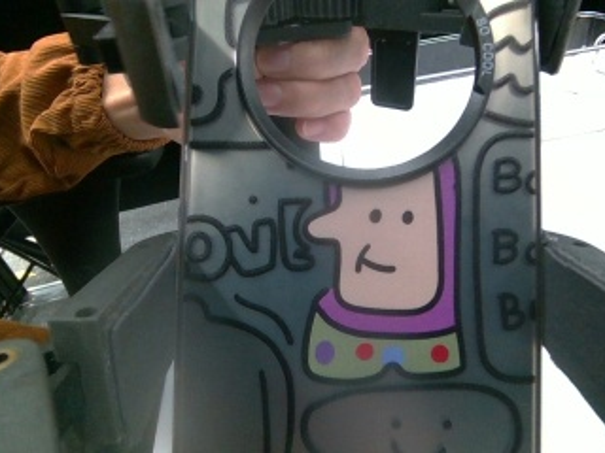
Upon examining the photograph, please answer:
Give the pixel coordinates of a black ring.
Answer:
(363, 174)

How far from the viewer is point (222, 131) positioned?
0.077 metres

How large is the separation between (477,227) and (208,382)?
2.29 inches

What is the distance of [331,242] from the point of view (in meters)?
0.075

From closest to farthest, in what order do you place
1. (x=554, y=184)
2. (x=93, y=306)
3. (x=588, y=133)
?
(x=93, y=306), (x=554, y=184), (x=588, y=133)

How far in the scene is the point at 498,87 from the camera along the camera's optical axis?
75mm

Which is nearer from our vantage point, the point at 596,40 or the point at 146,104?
the point at 146,104

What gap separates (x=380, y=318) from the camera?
7.5cm

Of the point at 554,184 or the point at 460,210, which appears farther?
the point at 554,184

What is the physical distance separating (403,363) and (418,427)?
0.040 ft

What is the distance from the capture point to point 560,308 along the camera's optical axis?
74 mm

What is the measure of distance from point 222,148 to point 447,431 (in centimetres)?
6.7

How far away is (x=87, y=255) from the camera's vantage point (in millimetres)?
492

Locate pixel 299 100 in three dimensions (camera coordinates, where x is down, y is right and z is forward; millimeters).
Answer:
(-50, -1, 162)

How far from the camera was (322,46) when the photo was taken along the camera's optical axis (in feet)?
0.498

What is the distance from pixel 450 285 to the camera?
2.93 inches

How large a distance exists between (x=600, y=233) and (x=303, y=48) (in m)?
0.210

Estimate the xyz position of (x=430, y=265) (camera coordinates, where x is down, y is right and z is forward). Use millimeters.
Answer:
(7, 24, 75)
